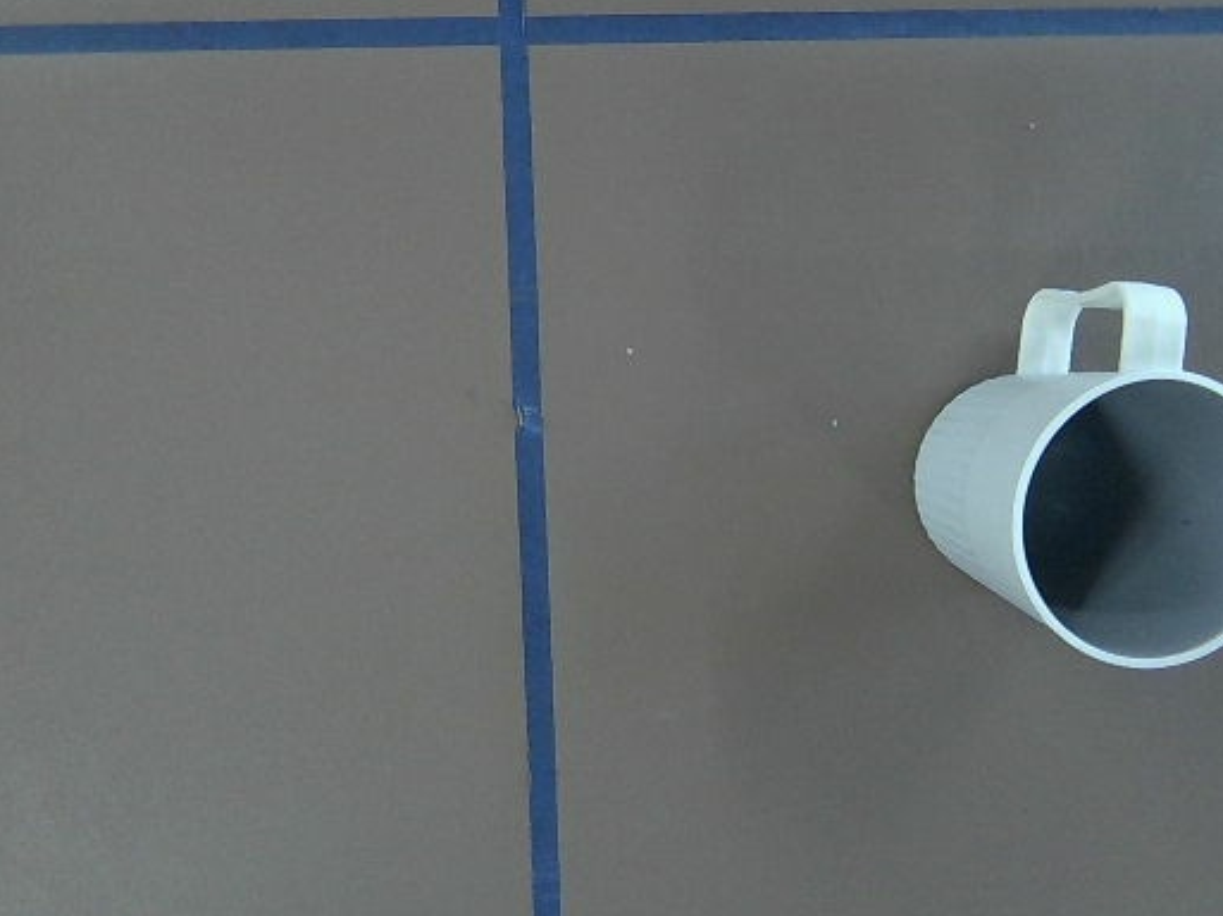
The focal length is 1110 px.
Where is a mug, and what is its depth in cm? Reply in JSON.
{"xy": [1116, 499], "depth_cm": 38.7}
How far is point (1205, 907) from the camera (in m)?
0.413
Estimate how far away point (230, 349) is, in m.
0.381
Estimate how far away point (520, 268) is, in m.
0.386
